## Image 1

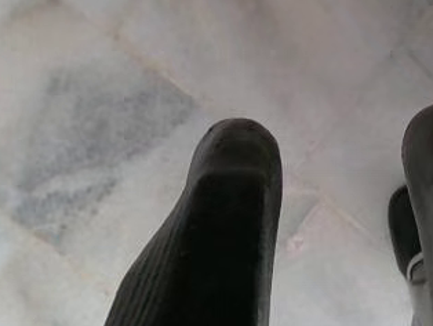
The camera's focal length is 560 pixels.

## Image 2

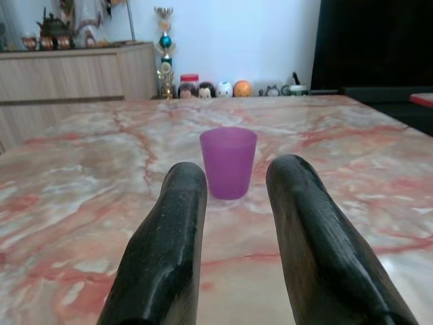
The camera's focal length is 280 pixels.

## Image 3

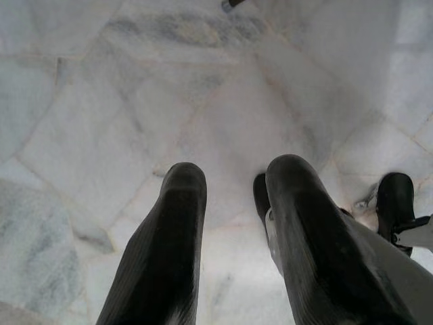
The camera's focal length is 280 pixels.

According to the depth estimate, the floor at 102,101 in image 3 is 0.685 m from the camera.
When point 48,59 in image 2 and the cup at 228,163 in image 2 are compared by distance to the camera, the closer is the cup at 228,163 in image 2.
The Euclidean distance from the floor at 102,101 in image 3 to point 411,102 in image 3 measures 0.732 m.
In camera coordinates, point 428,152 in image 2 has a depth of 0.487 m.
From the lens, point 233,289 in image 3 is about 0.650 m away.
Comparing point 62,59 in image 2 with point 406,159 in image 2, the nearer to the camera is point 406,159 in image 2.
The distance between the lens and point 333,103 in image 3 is 0.622 m.
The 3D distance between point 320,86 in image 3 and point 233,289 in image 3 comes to 0.522 m.
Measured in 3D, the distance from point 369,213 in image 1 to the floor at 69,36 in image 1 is 0.416 m.
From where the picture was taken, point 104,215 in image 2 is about 0.345 m away.
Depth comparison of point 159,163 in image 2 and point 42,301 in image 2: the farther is point 159,163 in image 2.
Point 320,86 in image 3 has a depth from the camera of 0.627 m.
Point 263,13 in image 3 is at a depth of 0.636 m.
